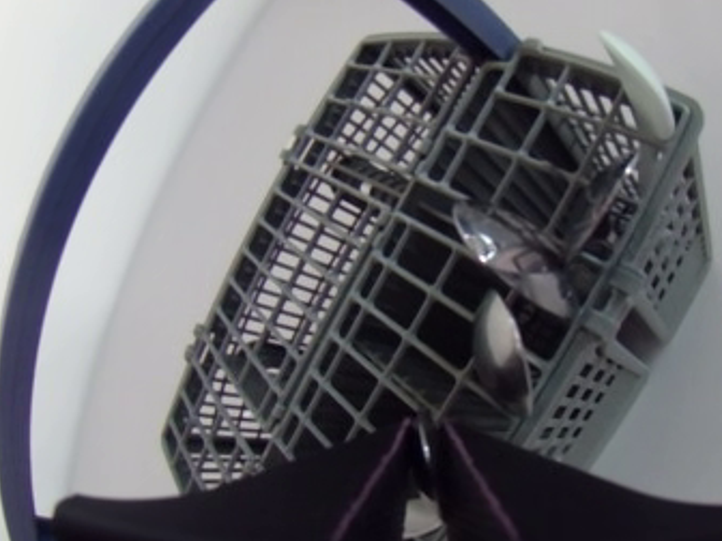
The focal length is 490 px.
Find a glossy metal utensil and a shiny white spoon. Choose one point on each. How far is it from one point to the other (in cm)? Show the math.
Glossy metal utensil: pixel (497, 357), depth ≈ 11.3 cm
Shiny white spoon: pixel (639, 78), depth ≈ 9.1 cm
Gap in the image plane ≈ 6.9 cm
Depth gap = 11.3 − 9.1 = 2.2 cm
Distance = √(gap in the image plane² + depth gap²) = √(6.9² + 2.2²) = 7.2 cm
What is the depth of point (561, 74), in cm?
12.7
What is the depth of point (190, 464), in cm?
19.1
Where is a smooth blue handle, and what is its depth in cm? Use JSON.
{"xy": [31, 282], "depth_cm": 7.9}
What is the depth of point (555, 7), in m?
0.280
